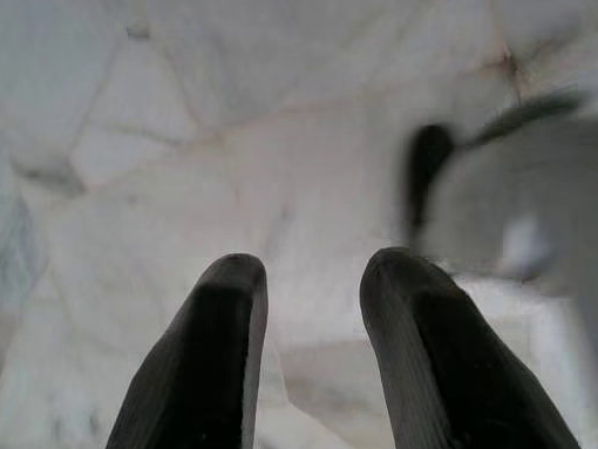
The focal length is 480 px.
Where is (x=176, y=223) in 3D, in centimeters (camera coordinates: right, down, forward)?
(-17.7, -0.2, 68.5)

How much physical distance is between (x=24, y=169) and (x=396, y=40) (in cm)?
56.3

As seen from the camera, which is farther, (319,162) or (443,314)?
(319,162)

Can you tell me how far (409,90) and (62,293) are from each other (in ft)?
1.970

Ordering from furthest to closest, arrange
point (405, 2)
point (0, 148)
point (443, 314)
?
point (0, 148)
point (405, 2)
point (443, 314)

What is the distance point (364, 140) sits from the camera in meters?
0.635

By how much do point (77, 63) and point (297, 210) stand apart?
0.367 metres

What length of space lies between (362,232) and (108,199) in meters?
0.371

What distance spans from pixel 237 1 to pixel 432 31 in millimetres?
249

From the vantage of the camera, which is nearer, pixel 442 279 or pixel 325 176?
pixel 442 279

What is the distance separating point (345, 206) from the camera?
65.4cm

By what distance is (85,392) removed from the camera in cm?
78.4

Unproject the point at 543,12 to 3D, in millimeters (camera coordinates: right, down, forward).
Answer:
(295, -256, 594)

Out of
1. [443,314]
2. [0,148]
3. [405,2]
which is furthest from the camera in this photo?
[0,148]

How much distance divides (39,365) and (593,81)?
3.030 feet

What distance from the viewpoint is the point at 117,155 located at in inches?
26.64

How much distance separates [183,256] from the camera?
2.277ft

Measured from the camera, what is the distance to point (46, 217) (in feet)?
2.346

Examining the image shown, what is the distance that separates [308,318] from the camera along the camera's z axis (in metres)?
0.690

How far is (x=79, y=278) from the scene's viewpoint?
0.730 m

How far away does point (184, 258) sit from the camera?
2.279 ft

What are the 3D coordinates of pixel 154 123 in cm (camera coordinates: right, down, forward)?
(-20.1, -14.0, 66.1)

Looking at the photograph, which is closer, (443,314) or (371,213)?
(443,314)
